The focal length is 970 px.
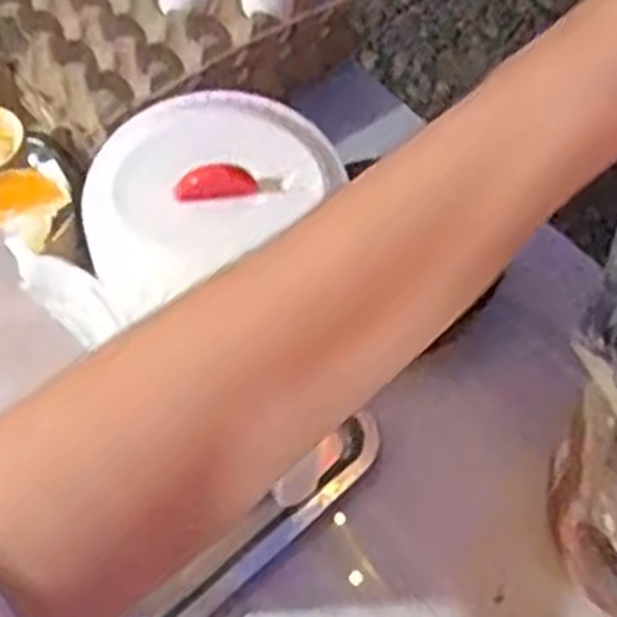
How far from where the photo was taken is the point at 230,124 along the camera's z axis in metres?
0.514

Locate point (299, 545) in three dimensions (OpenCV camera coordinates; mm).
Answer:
(-6, 160, 649)

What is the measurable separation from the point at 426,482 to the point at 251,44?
0.373 metres

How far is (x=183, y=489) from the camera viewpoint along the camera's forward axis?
0.846ft

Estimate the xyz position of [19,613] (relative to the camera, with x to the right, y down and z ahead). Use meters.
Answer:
(-0.077, 0.082, 0.251)

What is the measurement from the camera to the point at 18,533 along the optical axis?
253 millimetres

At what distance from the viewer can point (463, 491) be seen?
27.80 inches

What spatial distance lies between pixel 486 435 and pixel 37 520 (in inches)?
20.45

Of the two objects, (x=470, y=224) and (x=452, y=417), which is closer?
(x=470, y=224)

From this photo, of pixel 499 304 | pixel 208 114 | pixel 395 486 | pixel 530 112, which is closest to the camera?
pixel 530 112

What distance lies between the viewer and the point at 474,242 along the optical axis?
25.5cm

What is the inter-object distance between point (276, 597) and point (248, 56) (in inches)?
17.19

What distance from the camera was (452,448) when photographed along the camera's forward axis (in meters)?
0.721

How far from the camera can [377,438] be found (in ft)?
2.286

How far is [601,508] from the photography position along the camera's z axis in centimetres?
57.2

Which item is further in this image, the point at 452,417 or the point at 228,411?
the point at 452,417

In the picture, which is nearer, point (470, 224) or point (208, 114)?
point (470, 224)

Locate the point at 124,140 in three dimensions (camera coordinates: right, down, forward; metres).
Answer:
(-0.097, -0.088, 0.504)

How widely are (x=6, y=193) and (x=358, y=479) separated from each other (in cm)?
34.0

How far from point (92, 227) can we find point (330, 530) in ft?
0.896

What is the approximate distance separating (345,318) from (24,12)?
2.060 ft

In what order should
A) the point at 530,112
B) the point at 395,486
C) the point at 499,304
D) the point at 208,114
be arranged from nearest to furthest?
the point at 530,112, the point at 208,114, the point at 395,486, the point at 499,304

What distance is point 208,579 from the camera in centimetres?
63.1
